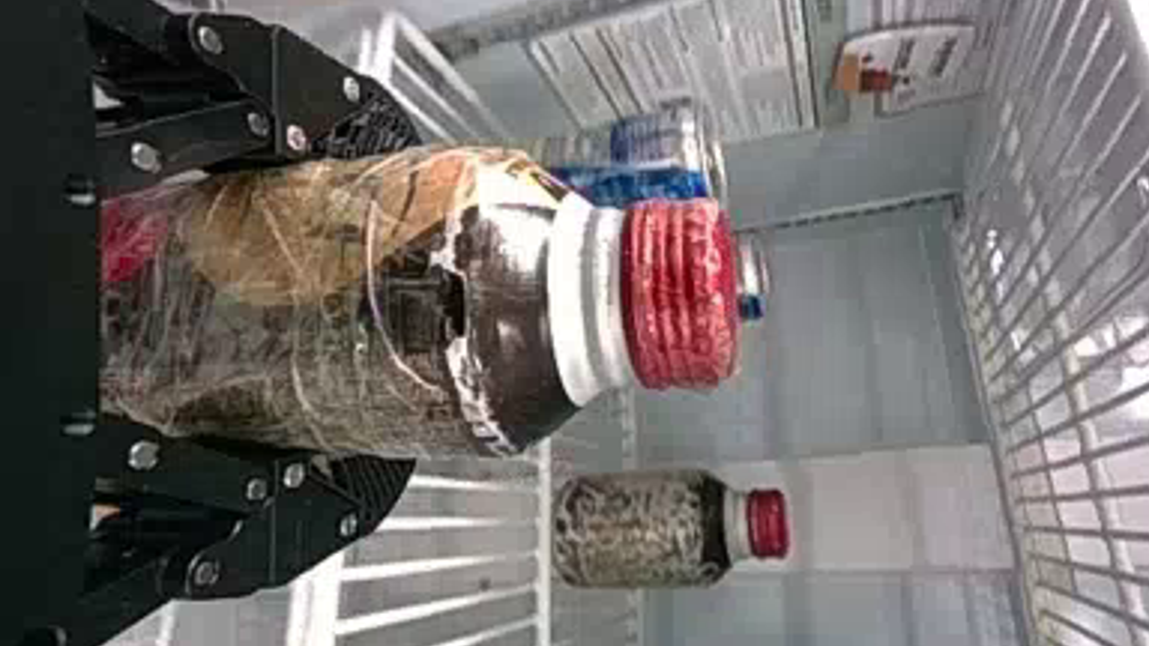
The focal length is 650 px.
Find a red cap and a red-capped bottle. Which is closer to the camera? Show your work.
Red cap: pixel (680, 306), depth: about 11.6 cm
Red-capped bottle: pixel (653, 527), depth: about 35.0 cm
Compare the depths: 11.6 < 35.0
Closer: red cap
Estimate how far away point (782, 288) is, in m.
0.561
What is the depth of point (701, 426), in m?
0.545
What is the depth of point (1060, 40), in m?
0.262
